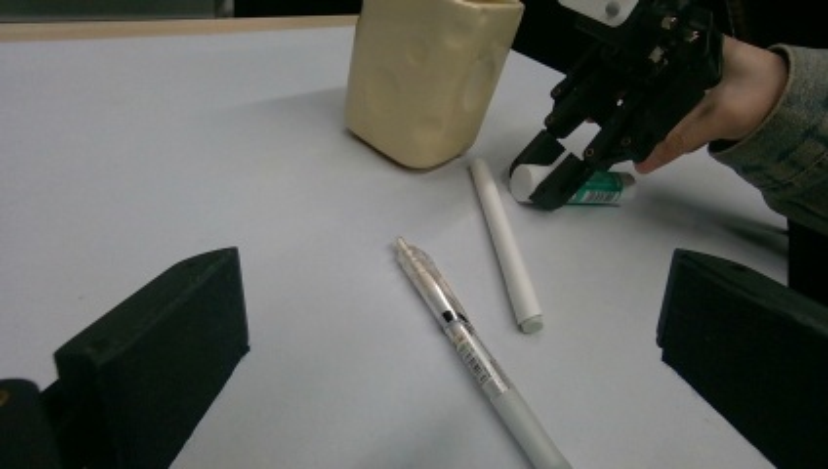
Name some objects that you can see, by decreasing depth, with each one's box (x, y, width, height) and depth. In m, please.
beige cup: [346, 0, 177, 168]; 0.246 m
white marker: [471, 160, 72, 174]; 0.203 m
white pen: [396, 238, 176, 231]; 0.161 m

